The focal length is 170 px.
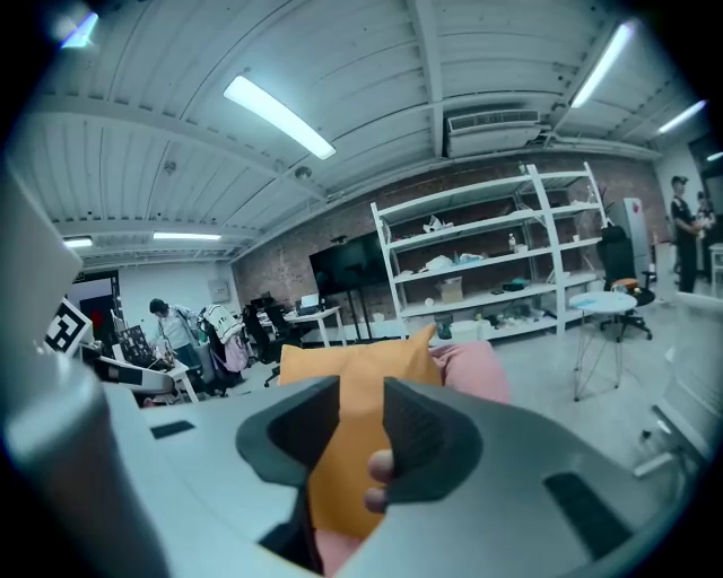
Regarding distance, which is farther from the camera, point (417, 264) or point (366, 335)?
point (366, 335)

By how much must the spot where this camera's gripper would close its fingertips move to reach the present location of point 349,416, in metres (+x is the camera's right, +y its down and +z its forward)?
(-0.018, 0.164, 0.157)

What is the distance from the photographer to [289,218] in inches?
126.54

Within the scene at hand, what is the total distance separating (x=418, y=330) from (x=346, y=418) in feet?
6.627

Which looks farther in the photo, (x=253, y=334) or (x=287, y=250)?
(x=287, y=250)

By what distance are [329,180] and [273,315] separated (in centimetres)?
242.9

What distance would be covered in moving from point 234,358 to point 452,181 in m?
3.577

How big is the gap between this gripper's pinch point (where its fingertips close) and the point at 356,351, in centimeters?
25.8

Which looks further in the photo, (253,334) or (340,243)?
(340,243)

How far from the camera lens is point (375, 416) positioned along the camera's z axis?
0.831ft

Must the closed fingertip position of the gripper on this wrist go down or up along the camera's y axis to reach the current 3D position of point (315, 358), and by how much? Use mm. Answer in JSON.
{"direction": "down", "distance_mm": 93}

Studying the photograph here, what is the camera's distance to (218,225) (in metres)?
2.681

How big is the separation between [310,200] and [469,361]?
3494mm

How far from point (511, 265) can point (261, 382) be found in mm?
3938

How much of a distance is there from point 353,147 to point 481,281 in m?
2.586

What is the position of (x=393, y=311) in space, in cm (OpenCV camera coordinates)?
(48.7, 28.5, 272.8)

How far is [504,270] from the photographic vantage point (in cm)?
200.3

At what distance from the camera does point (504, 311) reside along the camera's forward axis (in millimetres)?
1954

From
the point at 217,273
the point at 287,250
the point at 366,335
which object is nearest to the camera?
the point at 366,335

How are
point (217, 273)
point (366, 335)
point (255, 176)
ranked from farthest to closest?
point (217, 273)
point (366, 335)
point (255, 176)

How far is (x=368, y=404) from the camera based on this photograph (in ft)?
0.865

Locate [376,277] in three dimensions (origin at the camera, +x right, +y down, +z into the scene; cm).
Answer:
(18.2, -22.6, 233.7)

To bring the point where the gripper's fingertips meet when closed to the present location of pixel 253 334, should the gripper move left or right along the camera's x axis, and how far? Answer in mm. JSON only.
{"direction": "left", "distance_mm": 1424}

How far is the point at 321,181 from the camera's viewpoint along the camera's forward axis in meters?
2.526

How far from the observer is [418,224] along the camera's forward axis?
7.782 ft

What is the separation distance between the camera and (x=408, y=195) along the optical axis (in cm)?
238.6

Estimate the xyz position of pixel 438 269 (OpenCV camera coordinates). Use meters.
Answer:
(0.854, -0.276, 1.834)
